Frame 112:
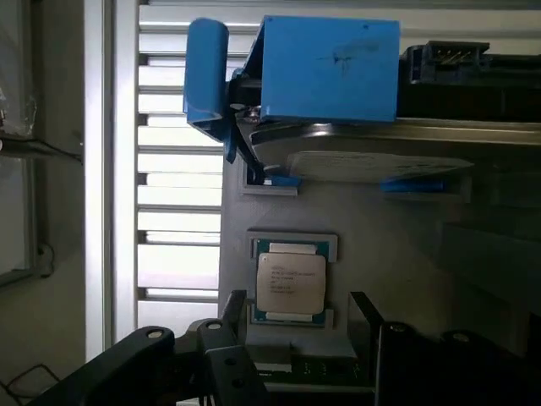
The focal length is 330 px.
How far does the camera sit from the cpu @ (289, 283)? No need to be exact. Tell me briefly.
The cpu @ (289, 283) sits about 21 cm away.
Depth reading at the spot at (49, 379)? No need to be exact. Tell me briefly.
It's 110 cm away.
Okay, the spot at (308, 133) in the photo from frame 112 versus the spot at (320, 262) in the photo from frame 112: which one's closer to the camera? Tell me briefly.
It's the spot at (308, 133) in the photo from frame 112.
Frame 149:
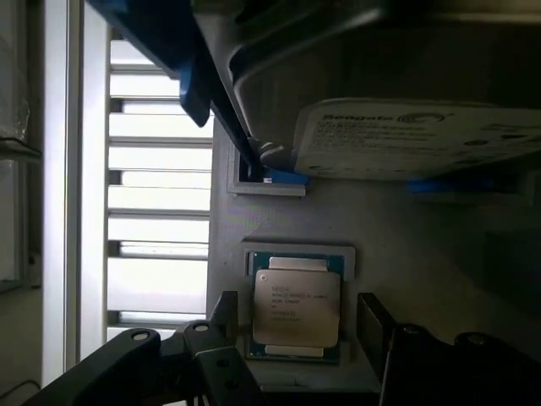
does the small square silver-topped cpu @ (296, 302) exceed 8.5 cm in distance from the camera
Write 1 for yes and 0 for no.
1
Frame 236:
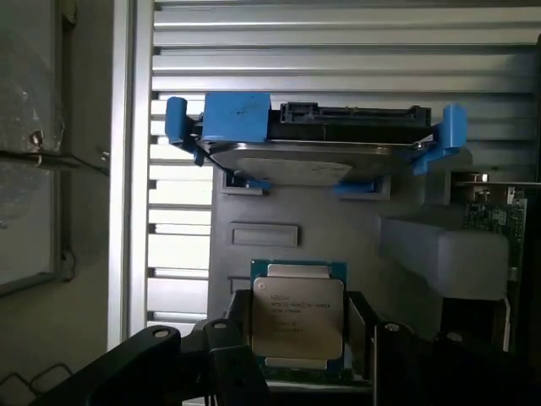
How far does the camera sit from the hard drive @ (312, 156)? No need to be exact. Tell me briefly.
About 15 cm from the camera.
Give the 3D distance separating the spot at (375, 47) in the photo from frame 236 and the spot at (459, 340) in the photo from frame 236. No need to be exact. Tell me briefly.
Estimated: 26 cm.
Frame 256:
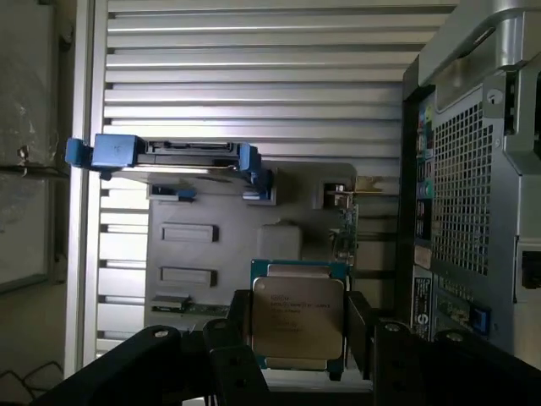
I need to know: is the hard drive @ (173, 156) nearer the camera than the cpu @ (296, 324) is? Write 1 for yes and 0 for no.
0
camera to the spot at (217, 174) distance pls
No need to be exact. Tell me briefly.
Looks like 21 cm.
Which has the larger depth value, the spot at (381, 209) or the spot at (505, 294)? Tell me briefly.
It's the spot at (381, 209).
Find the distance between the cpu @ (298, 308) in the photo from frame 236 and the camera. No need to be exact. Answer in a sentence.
The cpu @ (298, 308) in the photo from frame 236 sits about 14 cm away.
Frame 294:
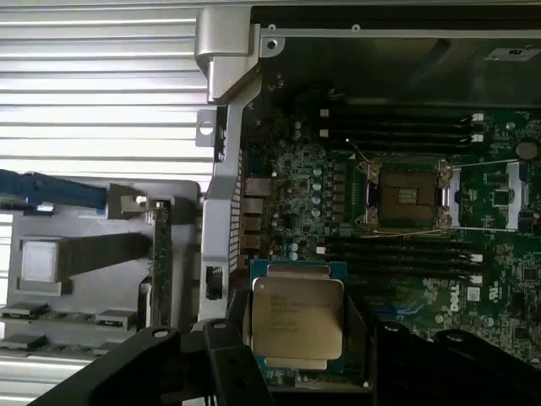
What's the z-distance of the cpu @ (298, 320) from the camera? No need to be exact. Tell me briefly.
Maybe 14 cm.
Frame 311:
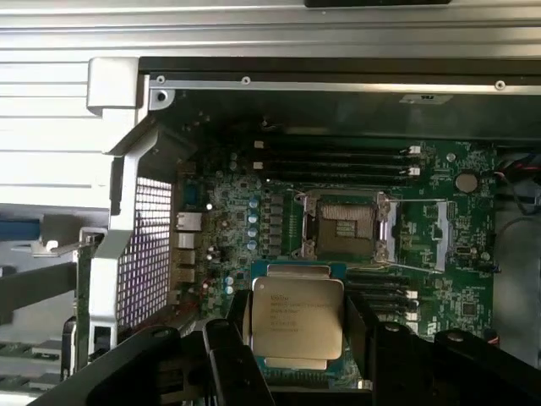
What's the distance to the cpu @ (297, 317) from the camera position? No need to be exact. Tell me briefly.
The depth is 13 cm.
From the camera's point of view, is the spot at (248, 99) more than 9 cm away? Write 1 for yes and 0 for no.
1
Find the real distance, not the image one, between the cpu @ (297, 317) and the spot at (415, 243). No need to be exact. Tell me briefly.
About 23 cm, straight-line.
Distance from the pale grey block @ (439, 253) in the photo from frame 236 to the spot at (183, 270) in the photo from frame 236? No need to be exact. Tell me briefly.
Somewhere around 22 cm.
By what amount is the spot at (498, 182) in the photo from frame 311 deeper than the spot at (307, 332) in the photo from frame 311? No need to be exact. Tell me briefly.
19 cm farther.
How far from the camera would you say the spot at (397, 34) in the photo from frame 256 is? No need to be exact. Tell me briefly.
Maybe 35 cm.
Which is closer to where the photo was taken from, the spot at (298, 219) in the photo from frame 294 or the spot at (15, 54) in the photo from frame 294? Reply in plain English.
The spot at (298, 219) in the photo from frame 294, I think.
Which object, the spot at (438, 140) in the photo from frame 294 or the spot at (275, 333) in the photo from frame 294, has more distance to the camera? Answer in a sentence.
The spot at (438, 140) in the photo from frame 294 is more distant.
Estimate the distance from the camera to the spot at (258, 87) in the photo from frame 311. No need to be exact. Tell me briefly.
About 19 cm from the camera.
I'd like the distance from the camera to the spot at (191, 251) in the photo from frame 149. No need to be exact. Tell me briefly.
About 19 cm.
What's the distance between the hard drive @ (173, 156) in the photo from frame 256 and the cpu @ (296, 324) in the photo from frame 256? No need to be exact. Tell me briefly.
Best guess: 13 cm.
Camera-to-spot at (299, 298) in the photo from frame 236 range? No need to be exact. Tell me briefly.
Approximately 14 cm.
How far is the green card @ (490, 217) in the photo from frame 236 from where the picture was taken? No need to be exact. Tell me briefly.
Roughly 22 cm.
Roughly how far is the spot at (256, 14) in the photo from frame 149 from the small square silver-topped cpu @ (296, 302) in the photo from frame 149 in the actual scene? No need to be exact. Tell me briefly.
Around 14 cm, point to point.
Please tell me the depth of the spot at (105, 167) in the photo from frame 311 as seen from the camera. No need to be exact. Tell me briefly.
About 37 cm from the camera.
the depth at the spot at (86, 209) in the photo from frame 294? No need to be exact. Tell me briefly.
Maybe 38 cm.
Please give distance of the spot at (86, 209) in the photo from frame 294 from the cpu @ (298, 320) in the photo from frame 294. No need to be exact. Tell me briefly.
roughly 33 cm
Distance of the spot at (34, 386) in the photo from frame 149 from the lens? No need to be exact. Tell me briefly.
I'd estimate 104 cm.
